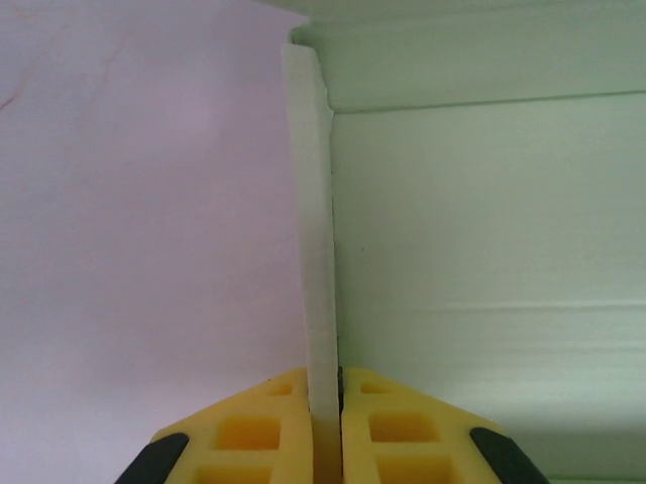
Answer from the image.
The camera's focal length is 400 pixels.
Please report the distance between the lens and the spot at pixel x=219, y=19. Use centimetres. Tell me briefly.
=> I'd estimate 10.8 cm.
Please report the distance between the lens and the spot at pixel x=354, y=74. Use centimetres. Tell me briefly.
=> I'd estimate 10.2 cm.
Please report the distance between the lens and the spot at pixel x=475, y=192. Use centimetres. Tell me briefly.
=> I'd estimate 10.3 cm.
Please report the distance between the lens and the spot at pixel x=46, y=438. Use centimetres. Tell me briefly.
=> I'd estimate 12.1 cm.
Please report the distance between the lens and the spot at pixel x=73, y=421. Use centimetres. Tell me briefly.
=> I'd estimate 11.9 cm.
